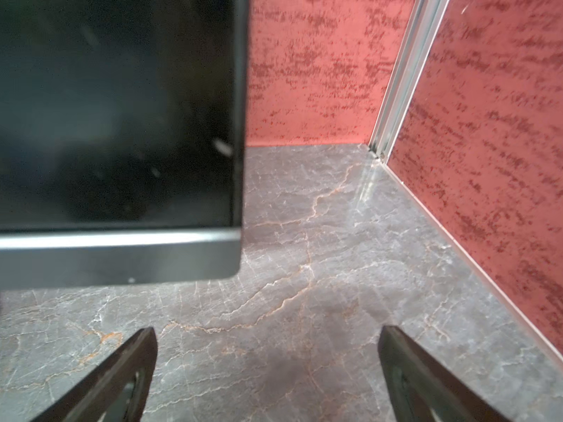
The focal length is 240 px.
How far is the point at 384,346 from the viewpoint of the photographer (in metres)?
0.097

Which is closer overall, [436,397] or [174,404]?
[436,397]

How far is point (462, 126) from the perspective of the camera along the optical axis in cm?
34.5

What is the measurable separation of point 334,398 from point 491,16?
42.3 centimetres

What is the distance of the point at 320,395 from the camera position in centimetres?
17.5

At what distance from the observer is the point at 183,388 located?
0.168 meters

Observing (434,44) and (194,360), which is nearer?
(194,360)

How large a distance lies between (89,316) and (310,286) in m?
0.198

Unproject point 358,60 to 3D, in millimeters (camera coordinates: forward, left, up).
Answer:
(403, -128, 236)

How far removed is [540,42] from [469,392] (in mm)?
353

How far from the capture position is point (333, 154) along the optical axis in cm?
42.1

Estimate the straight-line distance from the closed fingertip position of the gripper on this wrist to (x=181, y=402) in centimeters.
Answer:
11.8

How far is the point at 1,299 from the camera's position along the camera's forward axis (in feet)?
0.632

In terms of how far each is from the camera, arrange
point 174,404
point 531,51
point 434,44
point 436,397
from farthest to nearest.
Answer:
point 434,44 → point 531,51 → point 174,404 → point 436,397

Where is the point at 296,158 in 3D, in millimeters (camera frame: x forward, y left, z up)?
(403, -24, 84)

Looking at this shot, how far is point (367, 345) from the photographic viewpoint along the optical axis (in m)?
0.202

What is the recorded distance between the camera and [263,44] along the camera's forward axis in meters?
0.358

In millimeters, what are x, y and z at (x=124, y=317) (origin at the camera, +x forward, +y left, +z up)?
(196, 136, -86)

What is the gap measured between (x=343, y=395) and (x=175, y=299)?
154mm

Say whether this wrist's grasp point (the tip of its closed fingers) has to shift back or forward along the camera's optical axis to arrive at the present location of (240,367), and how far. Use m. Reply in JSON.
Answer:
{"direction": "forward", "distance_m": 0.085}

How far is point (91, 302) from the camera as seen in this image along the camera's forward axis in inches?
7.92

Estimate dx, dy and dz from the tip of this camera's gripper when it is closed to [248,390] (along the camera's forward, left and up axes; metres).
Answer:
(0.076, 0.018, -0.072)

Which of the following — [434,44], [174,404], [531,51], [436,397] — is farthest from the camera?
[434,44]

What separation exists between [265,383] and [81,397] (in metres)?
0.143

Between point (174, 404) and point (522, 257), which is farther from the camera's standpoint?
point (522, 257)

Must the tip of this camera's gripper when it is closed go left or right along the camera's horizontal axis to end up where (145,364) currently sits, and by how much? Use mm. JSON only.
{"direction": "left", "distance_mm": 44}

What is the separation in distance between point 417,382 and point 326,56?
423 mm
